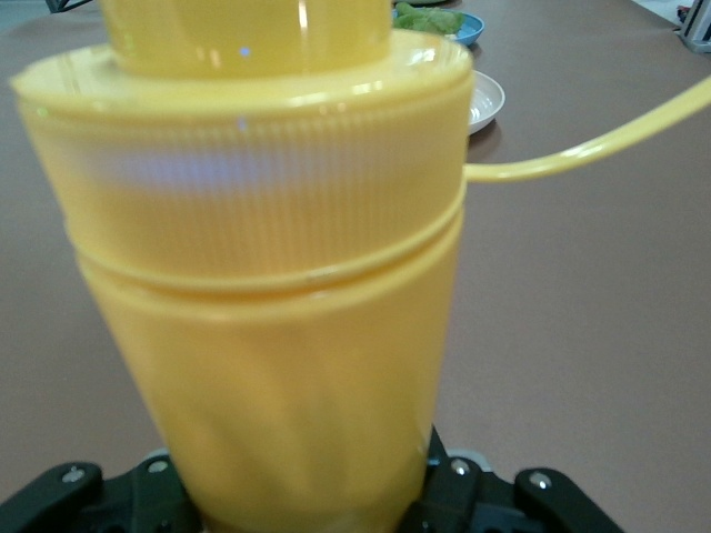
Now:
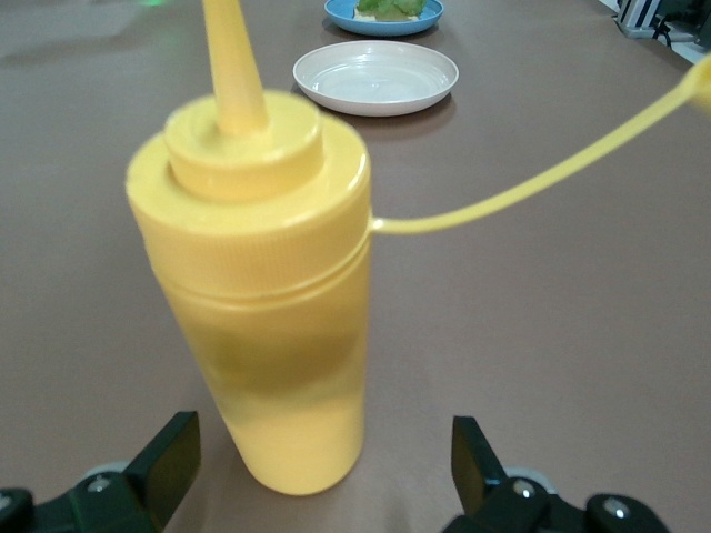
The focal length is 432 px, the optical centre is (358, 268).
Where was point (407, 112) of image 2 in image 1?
hidden
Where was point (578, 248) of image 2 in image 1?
[664, 315]
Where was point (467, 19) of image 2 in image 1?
[509, 36]
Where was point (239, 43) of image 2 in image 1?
moved
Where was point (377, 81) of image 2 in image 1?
hidden
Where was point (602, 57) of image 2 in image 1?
[667, 75]
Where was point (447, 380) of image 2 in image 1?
hidden
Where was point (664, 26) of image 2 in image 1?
out of view
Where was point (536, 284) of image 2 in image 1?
[614, 365]
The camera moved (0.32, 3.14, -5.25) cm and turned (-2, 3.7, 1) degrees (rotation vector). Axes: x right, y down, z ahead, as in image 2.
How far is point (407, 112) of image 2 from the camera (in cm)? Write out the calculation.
In image 1: hidden, so can't triangulate
Depth: about 46.4 cm
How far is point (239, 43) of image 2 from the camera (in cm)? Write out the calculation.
In image 1: it moved, so can't triangulate
Depth: about 9.1 cm
